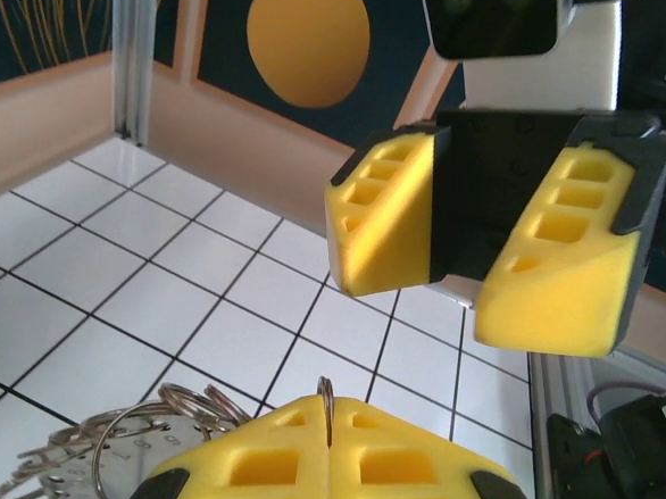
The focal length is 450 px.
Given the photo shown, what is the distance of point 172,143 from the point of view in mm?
766

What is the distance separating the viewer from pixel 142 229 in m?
0.569

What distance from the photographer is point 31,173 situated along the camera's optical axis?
1.901ft

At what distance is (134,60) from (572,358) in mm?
793

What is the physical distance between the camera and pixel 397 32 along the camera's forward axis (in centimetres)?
58.2

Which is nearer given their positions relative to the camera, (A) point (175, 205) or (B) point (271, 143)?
(A) point (175, 205)

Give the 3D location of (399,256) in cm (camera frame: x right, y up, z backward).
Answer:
(2.2, -0.2, -14.9)

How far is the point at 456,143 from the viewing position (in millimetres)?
171

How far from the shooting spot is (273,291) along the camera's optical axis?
563mm

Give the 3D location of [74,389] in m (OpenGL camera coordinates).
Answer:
(-0.233, -0.126, -0.393)

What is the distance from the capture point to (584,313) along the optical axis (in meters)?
0.103

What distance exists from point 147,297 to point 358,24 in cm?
43.3

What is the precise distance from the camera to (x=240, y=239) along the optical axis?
24.26 inches

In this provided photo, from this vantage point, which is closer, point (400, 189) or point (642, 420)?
point (400, 189)

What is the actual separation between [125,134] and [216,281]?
14.85 inches

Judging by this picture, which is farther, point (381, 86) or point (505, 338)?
point (381, 86)

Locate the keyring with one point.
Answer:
(146, 443)

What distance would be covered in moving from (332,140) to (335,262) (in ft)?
1.906
